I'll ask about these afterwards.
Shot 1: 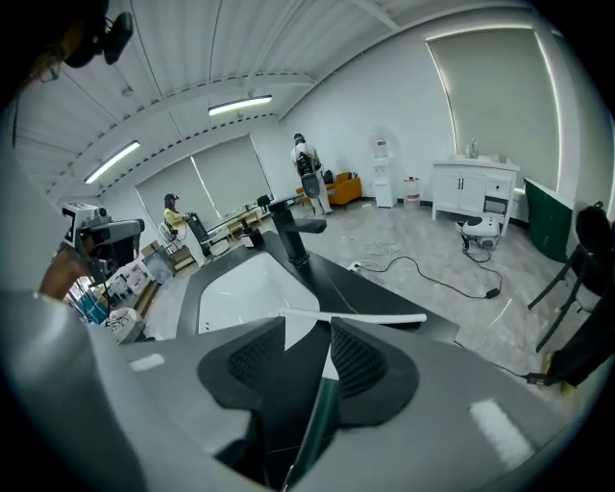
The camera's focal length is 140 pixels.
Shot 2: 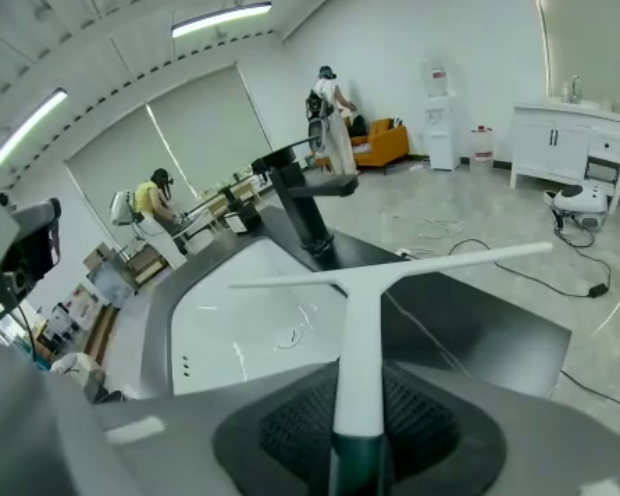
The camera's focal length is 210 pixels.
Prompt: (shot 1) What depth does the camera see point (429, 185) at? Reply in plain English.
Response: The distance from the camera to point (429, 185) is 1.87 metres.

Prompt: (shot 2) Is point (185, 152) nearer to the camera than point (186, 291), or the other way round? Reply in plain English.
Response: Of the two, point (186, 291) and point (185, 152), the one nearest the camera is point (186, 291).

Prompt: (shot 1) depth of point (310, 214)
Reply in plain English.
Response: The depth at point (310, 214) is 3.50 metres.

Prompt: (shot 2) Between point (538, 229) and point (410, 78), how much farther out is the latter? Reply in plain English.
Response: Subtracting the depth of point (538, 229) from that of point (410, 78) gives 1.20 metres.

